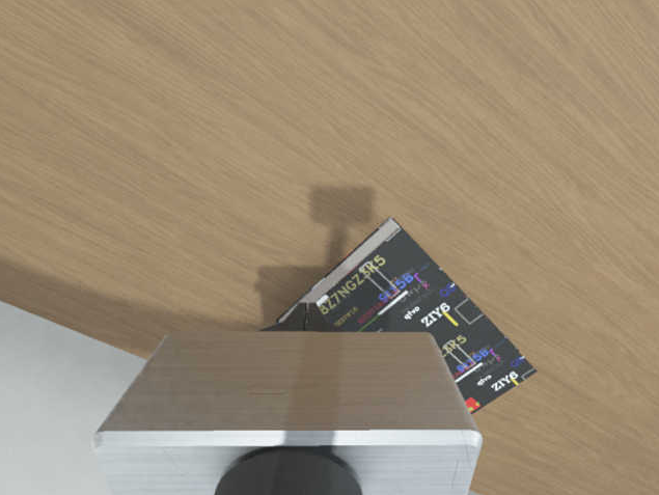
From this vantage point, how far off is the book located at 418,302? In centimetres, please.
That's 29.4 centimetres.
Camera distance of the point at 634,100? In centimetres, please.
That's 26.6 centimetres.
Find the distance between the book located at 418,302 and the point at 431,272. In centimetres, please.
The distance is about 3.2 centimetres.
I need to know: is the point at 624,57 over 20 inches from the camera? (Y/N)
N.
